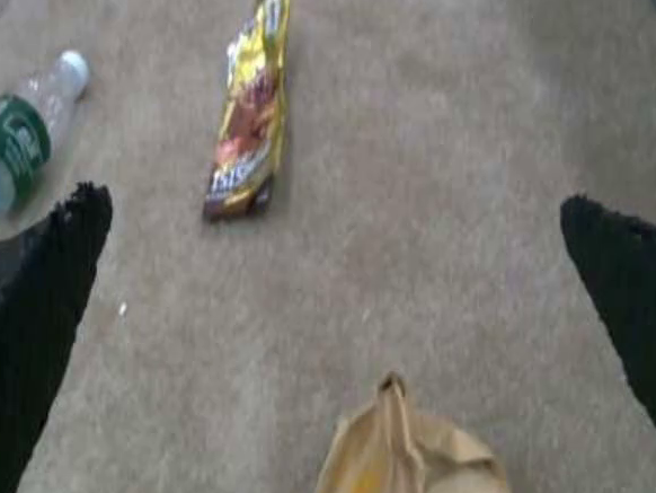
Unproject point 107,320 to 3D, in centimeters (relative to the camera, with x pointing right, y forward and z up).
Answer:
(-17.0, 41.4, -4.3)

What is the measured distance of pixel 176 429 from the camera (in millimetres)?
365

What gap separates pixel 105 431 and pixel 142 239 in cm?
13.1

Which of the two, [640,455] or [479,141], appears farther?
[479,141]

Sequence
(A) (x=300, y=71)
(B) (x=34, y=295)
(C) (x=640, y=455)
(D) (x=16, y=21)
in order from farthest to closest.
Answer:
(D) (x=16, y=21) > (A) (x=300, y=71) > (C) (x=640, y=455) > (B) (x=34, y=295)

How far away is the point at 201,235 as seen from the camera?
45.0cm

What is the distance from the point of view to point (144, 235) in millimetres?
455

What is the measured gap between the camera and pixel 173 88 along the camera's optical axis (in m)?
0.556

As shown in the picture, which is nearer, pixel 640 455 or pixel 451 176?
pixel 640 455

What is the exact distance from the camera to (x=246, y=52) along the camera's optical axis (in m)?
0.536

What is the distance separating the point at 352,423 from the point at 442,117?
0.863 feet

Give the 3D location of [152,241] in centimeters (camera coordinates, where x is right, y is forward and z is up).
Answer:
(-14.7, 45.1, 0.3)

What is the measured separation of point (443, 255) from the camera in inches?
16.45

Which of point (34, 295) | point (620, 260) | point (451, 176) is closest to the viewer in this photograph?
point (34, 295)

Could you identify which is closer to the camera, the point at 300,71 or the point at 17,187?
the point at 17,187

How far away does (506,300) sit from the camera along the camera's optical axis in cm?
39.4

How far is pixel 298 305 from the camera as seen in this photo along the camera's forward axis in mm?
407

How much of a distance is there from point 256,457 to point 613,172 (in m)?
0.320

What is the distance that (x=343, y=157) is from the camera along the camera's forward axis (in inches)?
18.92

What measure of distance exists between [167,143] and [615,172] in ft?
1.268

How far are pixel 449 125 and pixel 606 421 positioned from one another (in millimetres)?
223

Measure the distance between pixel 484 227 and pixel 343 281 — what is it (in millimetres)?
113

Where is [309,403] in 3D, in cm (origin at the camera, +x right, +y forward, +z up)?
(-1.3, 36.7, -7.7)
